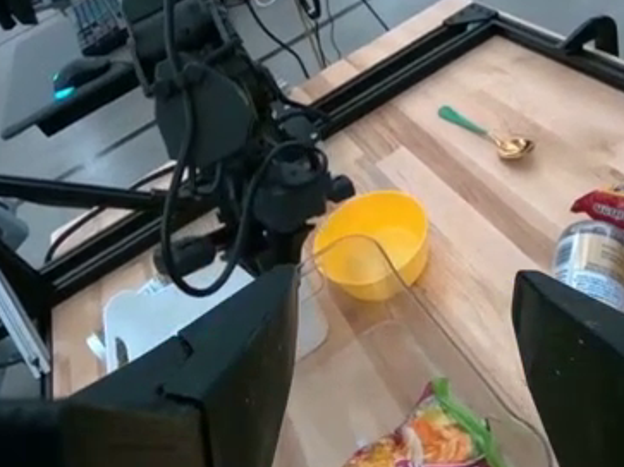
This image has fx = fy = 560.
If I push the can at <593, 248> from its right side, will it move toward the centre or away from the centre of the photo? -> toward the centre
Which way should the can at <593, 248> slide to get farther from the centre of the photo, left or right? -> right
